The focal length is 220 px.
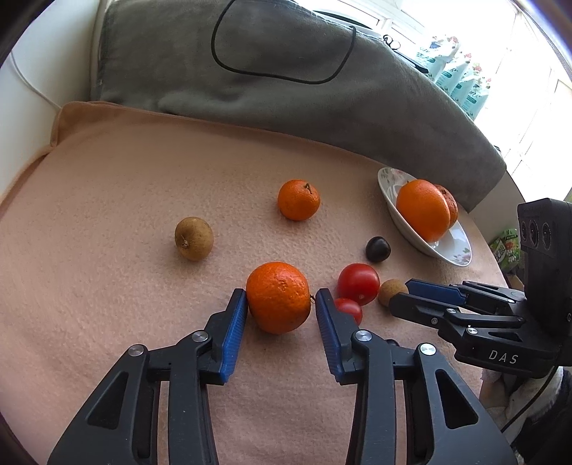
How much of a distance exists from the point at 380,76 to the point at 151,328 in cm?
34.3

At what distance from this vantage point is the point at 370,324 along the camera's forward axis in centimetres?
14.6

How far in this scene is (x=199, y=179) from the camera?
189mm

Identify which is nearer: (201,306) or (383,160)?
(201,306)

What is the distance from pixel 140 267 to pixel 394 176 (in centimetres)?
33.0

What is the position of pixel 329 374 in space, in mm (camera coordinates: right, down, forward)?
(29, 83, 113)

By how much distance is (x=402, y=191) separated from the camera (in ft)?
0.733

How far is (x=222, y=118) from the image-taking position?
24.4 centimetres

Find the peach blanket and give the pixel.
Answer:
[107, 286]

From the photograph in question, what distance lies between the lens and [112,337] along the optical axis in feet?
0.282

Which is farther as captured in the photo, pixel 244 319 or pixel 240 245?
pixel 240 245

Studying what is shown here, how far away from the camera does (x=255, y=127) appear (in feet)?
0.851

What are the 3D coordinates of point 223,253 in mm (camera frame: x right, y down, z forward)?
(-41, 11, 150)

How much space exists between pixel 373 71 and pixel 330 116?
0.294 ft

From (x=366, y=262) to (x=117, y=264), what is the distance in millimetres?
200

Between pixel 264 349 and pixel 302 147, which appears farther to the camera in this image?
pixel 302 147

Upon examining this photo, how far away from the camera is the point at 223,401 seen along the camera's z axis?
3.44 inches

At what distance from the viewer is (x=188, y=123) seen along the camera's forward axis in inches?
9.42
